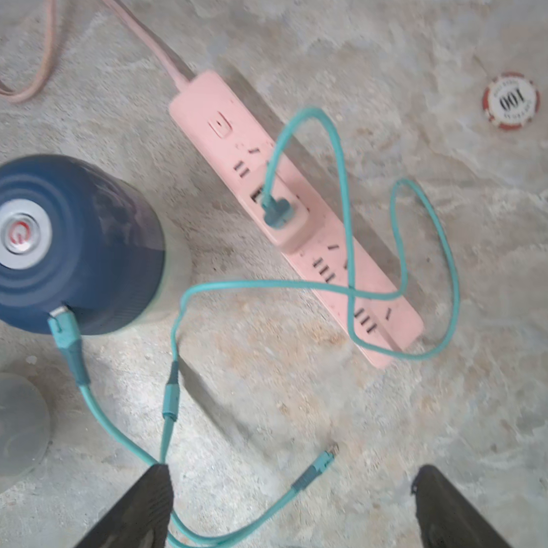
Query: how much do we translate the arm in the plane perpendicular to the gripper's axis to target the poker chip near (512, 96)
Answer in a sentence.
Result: The offset is 168 mm to the right and 98 mm up.
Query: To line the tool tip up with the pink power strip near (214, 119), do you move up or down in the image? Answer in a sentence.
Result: It's up.
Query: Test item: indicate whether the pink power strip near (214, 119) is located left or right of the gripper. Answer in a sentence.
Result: It's left for the pink power strip near (214, 119).
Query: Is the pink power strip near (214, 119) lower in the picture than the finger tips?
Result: No.
